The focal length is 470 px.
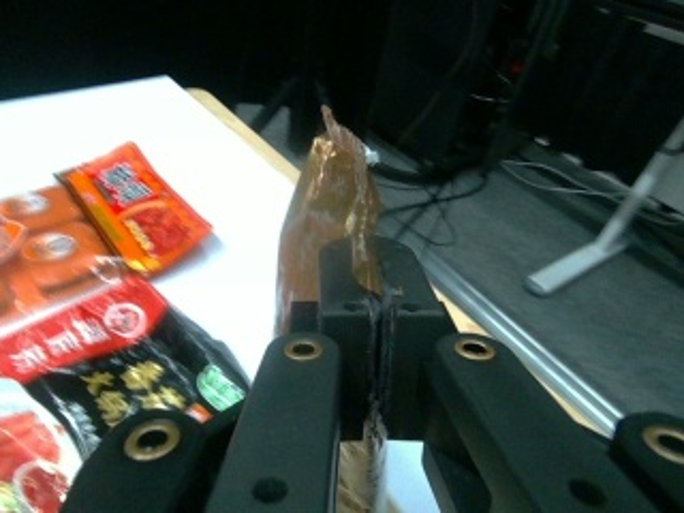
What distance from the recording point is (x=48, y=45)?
3.493ft

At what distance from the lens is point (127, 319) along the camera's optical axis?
1.079 ft

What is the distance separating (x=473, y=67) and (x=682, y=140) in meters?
0.603

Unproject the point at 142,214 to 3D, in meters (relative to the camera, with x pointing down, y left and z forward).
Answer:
(-0.039, 0.189, 0.428)

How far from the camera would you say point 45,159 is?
0.486m

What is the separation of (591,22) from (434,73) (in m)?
0.784

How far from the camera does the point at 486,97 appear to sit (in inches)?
65.85

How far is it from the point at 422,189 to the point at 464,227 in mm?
234

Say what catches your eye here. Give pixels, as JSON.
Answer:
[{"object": "brown packet", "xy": [328, 214]}]

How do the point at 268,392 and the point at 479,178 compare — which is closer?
the point at 268,392

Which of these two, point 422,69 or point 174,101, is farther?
point 422,69

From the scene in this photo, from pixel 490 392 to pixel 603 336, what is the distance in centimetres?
146.3

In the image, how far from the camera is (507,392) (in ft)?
0.208

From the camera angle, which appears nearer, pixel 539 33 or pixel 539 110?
pixel 539 33

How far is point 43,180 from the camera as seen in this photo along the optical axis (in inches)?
18.10

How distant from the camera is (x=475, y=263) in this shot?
57.78 inches

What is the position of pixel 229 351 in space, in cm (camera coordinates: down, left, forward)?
(6.8, 8.0, 32.6)

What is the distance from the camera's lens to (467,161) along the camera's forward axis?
5.757 ft
